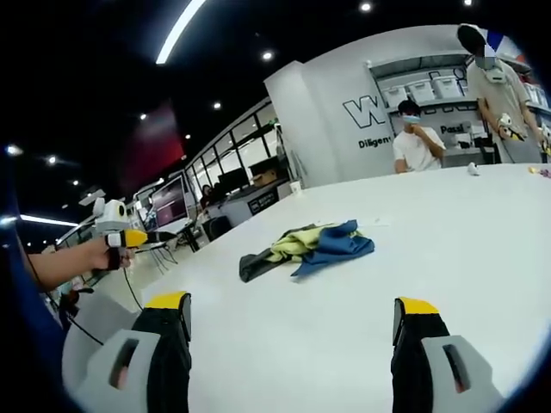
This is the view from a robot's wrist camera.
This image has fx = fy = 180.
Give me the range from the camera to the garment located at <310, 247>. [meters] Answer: 0.402 meters
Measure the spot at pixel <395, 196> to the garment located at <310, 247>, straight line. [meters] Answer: 0.427 meters
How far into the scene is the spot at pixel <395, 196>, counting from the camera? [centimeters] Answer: 59.4 centimeters
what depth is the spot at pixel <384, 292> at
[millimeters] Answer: 240 millimeters
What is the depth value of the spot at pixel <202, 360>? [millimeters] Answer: 201 millimeters
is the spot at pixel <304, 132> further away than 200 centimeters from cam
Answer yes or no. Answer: Yes
